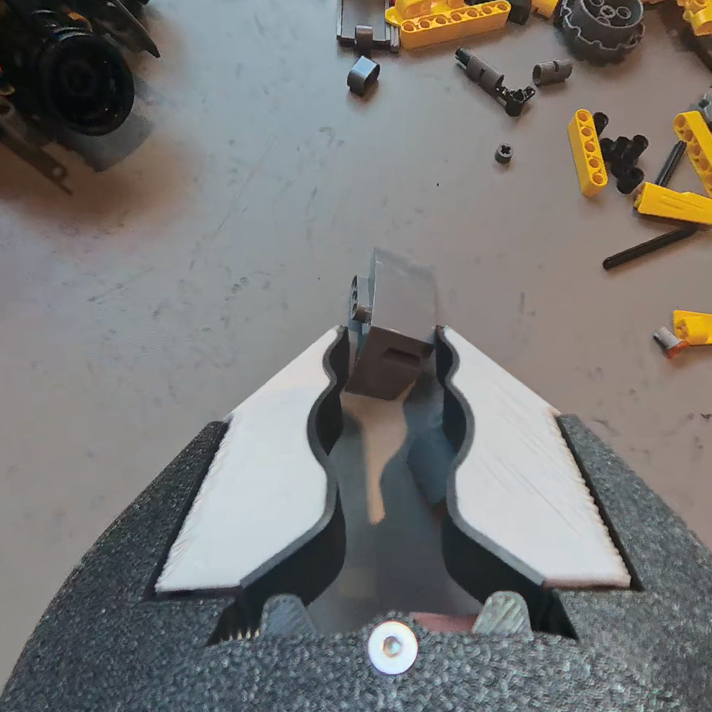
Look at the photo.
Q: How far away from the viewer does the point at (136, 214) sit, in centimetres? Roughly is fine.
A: ~17 cm
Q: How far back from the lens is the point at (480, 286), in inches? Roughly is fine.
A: ~7 in
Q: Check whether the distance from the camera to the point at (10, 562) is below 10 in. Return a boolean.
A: True
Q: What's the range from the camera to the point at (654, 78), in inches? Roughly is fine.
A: ~8 in
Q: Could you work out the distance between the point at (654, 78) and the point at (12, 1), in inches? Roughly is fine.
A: ~10 in
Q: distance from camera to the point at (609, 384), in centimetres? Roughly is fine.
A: ~15 cm
